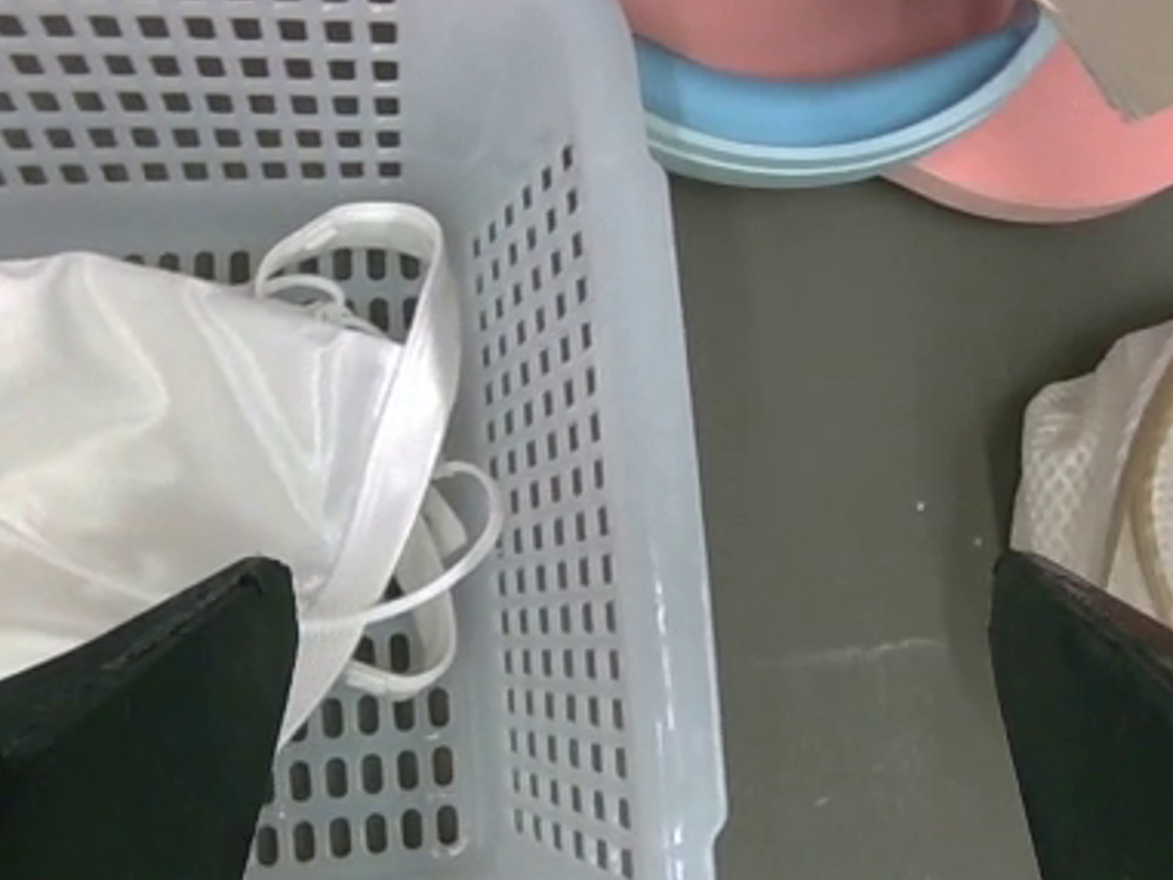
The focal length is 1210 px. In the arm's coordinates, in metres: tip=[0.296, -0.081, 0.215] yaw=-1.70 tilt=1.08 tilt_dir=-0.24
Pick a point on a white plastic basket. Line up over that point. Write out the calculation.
White plastic basket: at (137, 72)
Spot straight below the gripper: (529, 630)
Error right in the image: about -0.098 m
Error up in the image: about 0.131 m
Image right, in the arm's axes = (cos(yaw), sin(yaw)) = (cos(-1.70), sin(-1.70)) = (-0.129, -0.992)
Image up, in the arm's axes = (-sin(yaw), cos(yaw)) = (0.992, -0.129)
Move = error right * image right + error up * image up = -0.098 * (-0.129, -0.992) + 0.131 * (0.992, -0.129) = (0.143, 0.080) m
New position = tip + move = (0.296, -0.081) + (0.143, 0.080) = (0.439, -0.001) m
Distance to move = sqrt(0.143^2 + 0.080^2) = 0.164 m
Lined up already (within 0.02 m)? 0.164 >= 0.02, so no
